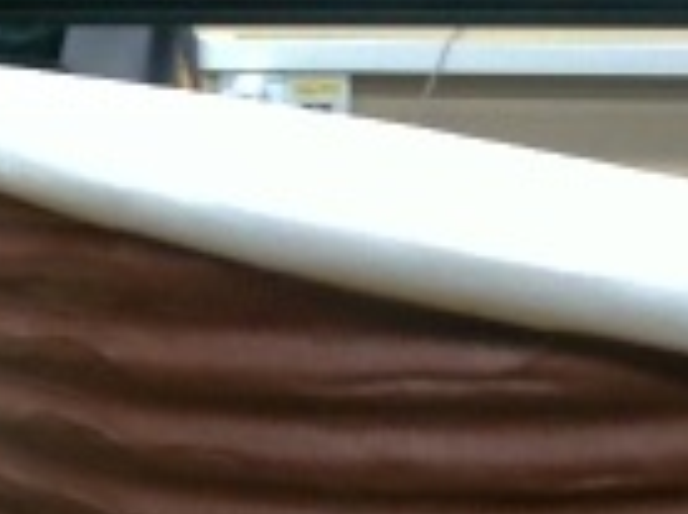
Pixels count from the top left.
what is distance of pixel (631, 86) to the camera 145.4 cm.
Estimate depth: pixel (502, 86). Close to 145.3 cm.
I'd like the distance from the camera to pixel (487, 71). It's 144.7 cm away.
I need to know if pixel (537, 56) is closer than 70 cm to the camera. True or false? False
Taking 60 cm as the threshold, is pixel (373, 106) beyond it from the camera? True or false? True
